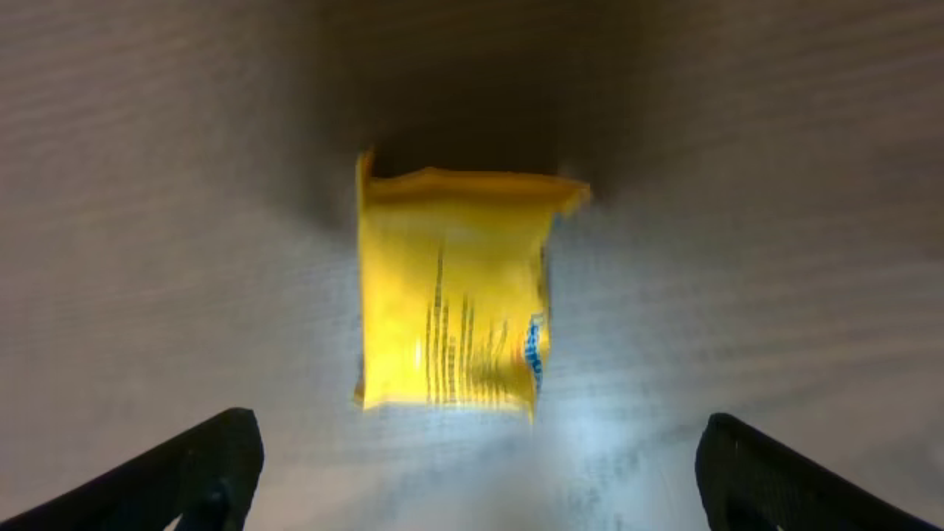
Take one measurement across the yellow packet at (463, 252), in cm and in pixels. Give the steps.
Real size ≈ 6.1 cm
Edges: (445, 404), (473, 171)
Apparent size = √((473 - 445)² + (404 - 171)²) = 235 px
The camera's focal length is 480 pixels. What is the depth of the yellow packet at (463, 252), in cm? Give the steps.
Depth = focal length · real size / apparent size = 480 · 6.1 / 235 = 12.5 cm
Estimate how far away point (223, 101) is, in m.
0.132
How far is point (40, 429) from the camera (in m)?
0.170
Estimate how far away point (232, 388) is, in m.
0.161
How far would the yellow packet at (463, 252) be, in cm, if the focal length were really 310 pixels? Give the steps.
Depth = focal length · real size / apparent size = 310 · 6.1 / 235 = 8.0 cm
